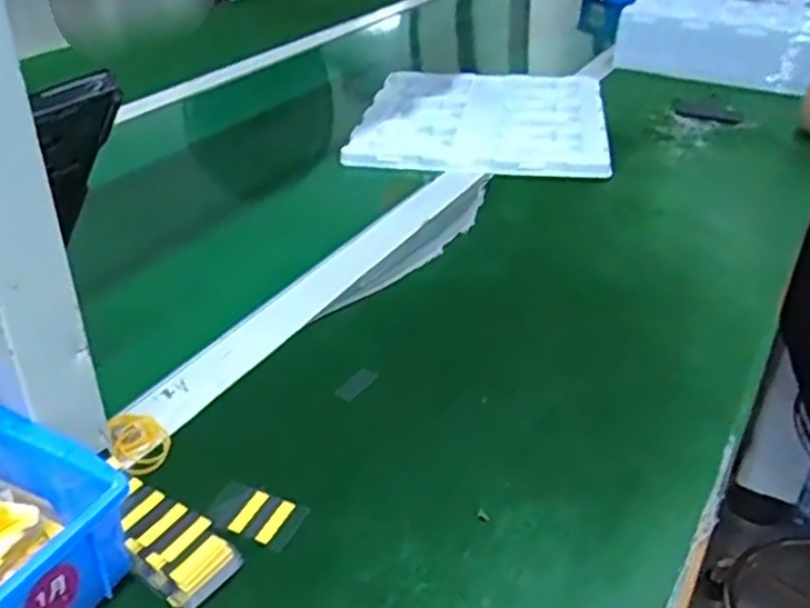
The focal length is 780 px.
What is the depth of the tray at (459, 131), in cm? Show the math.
Opposite edges: (342, 146), (610, 153)
Physical size ~ 31.6 cm
Size in pixels = sqrt((610 - 342)**2 + (153 - 146)**2) = 268 px
Depth = focal length * physical size / size in pixels = 780 * 31.6 / 268 = 92.0 cm
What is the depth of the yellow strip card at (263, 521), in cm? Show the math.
Opposite edges: (212, 502), (296, 532)
Physical size ~ 4.8 cm
Size in pixels = sqrt((296 - 212)**2 + (532 - 502)**2) = 89 px
Depth = focal length * physical size / size in pixels = 780 * 4.8 / 89 = 42.1 cm
